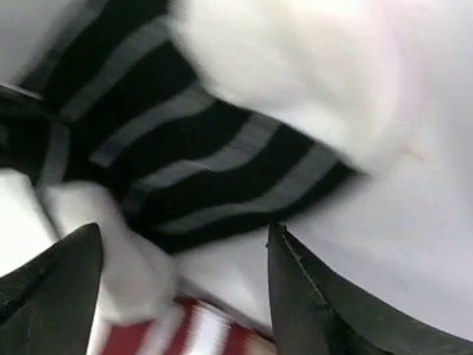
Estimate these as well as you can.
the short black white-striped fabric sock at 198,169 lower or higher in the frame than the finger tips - higher
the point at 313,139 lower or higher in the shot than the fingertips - higher
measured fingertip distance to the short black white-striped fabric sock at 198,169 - 0.8 inches
